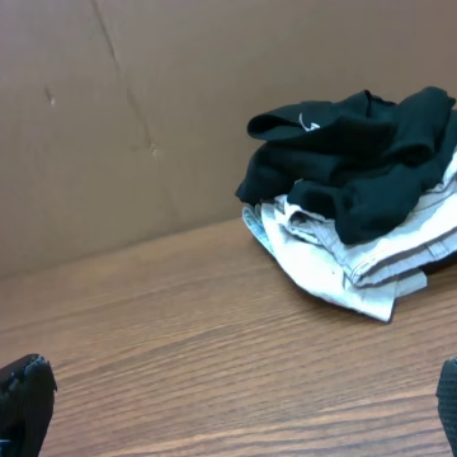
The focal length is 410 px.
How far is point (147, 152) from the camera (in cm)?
59.2
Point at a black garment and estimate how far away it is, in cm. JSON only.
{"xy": [366, 146], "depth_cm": 38.7}
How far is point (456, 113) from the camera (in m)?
0.42
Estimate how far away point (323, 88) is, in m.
0.57
